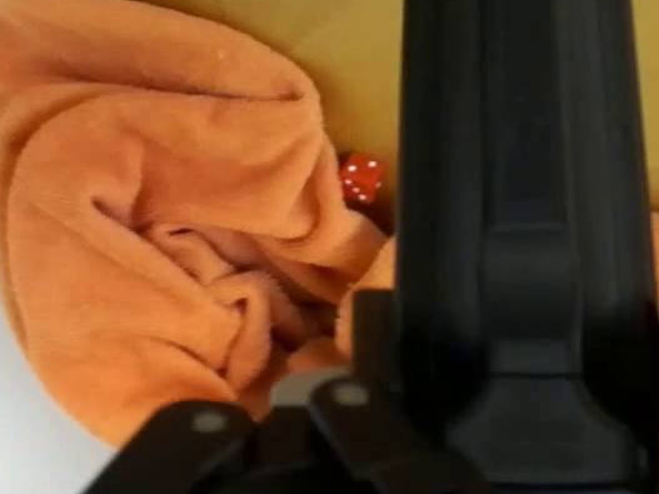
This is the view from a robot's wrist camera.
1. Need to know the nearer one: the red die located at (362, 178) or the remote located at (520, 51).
The remote.
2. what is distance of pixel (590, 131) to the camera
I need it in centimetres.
Around 15.6 cm.
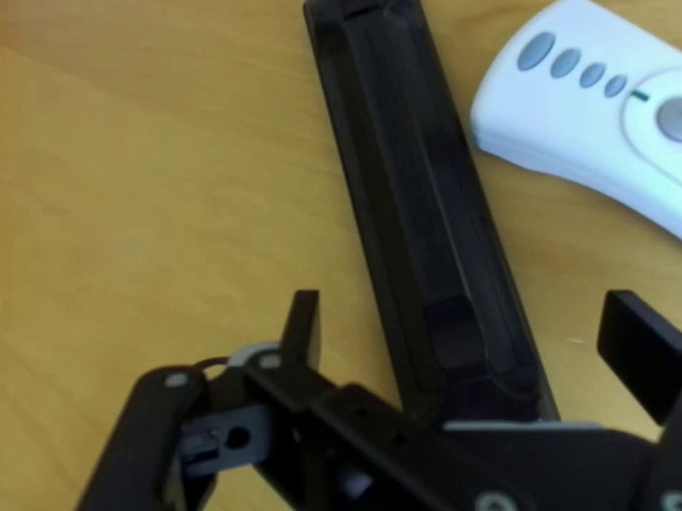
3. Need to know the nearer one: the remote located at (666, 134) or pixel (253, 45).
The remote located at (666, 134).
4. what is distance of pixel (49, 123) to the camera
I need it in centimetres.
Around 25.8 cm.
